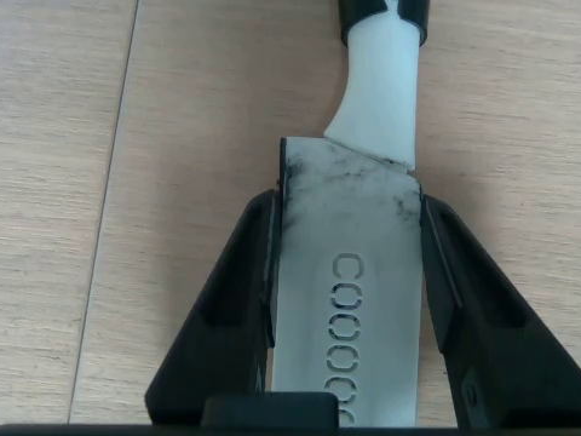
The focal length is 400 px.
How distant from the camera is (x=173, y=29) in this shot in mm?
141

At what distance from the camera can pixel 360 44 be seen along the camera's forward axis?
12.9 centimetres

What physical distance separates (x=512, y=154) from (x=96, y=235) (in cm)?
14.2

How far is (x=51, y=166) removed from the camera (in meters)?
0.136

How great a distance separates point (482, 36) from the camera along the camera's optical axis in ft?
0.444

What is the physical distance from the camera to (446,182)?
0.423 ft

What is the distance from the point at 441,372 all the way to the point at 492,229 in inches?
1.98

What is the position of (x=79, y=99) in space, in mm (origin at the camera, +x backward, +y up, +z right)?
(-139, 41, -72)

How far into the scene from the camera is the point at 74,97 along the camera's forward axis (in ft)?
0.457

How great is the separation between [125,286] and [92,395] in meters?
0.034

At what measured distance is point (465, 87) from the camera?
13.3 cm

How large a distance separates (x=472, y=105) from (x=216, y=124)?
8.9 centimetres

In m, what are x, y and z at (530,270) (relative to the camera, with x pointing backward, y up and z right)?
(-0.123, -0.017, 0.079)

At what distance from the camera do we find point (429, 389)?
0.412 feet

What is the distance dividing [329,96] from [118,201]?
79 mm

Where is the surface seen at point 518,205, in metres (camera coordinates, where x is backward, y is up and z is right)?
(-0.126, 0.004, 0.077)

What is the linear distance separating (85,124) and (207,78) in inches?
1.74

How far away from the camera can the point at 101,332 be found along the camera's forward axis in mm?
127
